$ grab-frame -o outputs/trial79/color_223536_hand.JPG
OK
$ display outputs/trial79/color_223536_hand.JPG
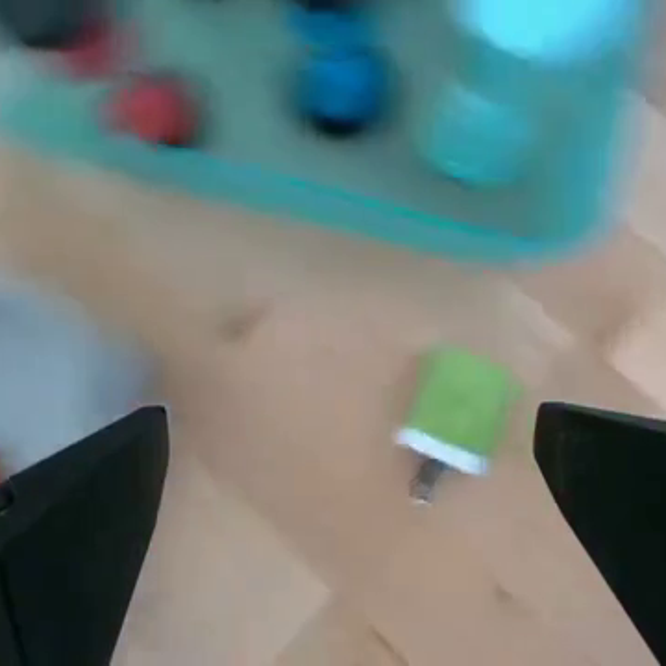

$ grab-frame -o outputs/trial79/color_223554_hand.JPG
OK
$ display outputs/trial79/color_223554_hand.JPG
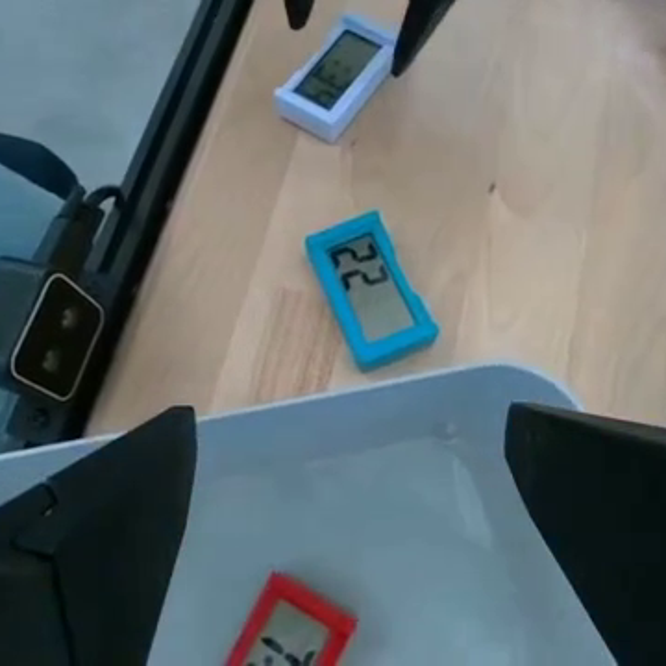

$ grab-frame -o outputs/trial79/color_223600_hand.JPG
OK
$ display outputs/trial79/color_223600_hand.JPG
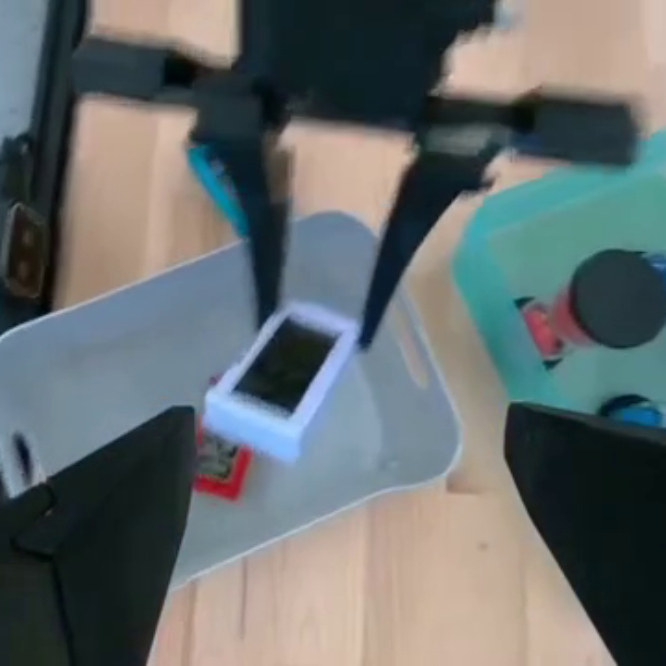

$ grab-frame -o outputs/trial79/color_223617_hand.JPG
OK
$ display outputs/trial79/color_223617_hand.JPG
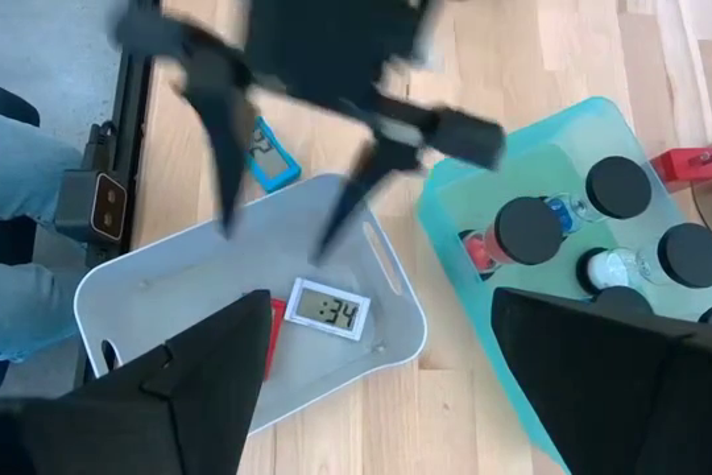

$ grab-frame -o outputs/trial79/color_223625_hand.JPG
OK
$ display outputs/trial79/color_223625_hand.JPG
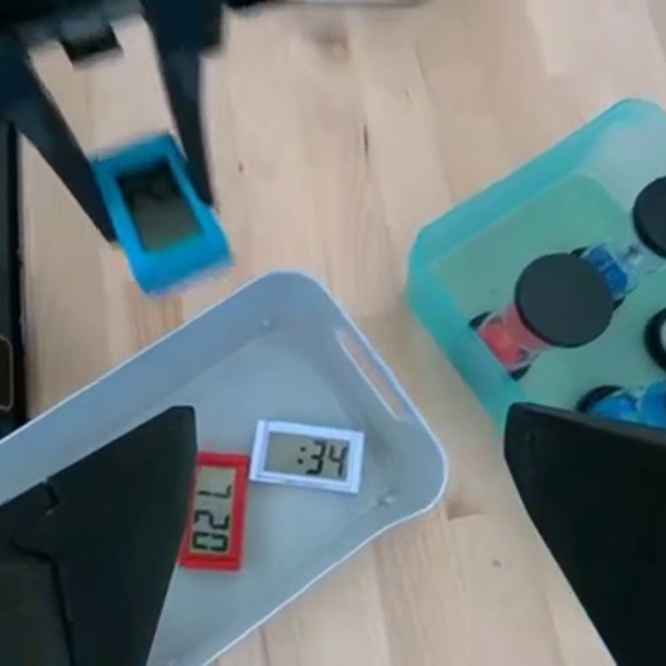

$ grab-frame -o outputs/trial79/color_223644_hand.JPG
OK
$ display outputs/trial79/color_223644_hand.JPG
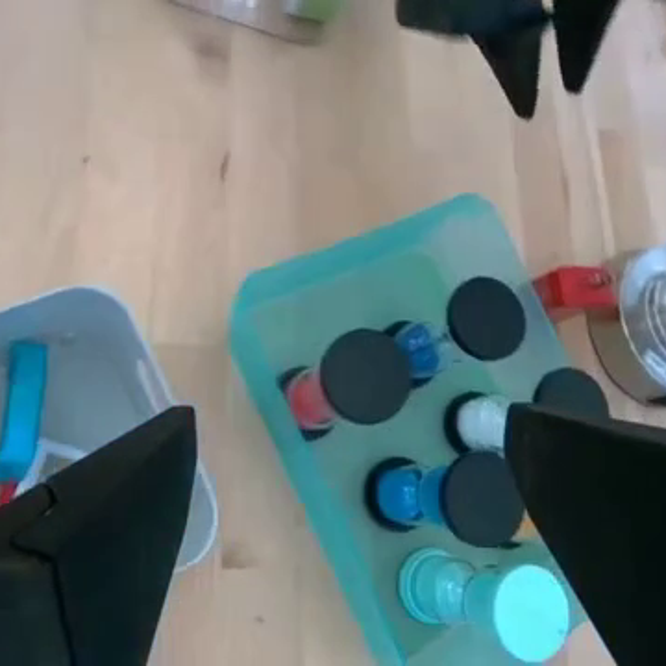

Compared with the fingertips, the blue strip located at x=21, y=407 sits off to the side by 15 cm left.
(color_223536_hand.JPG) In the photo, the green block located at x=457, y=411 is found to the right of the gripper.
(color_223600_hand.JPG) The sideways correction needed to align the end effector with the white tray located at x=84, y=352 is 14 cm left.
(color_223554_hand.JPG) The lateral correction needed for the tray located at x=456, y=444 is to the right.
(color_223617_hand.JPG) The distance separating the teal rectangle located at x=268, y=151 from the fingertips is 28 cm.
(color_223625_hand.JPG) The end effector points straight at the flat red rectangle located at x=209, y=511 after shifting 6 cm left and 16 cm down.
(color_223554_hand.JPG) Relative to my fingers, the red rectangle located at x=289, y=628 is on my left.
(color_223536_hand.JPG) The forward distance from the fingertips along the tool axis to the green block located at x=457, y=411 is 9 cm.
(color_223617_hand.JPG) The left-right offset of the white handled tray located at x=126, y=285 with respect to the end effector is 17 cm left.
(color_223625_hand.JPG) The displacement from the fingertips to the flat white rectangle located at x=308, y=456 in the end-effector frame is 1 cm left, 13 cm down and 20 cm forward.
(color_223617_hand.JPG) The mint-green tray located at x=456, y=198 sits 30 cm from the gripper's fingertips.
